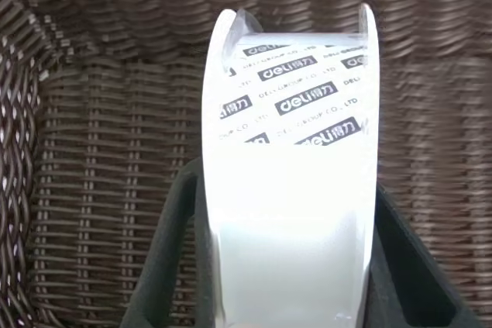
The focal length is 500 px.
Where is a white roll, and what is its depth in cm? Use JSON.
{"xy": [290, 83], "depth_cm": 13.2}
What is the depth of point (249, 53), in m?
0.141
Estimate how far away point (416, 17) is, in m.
0.207
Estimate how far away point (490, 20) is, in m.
0.207
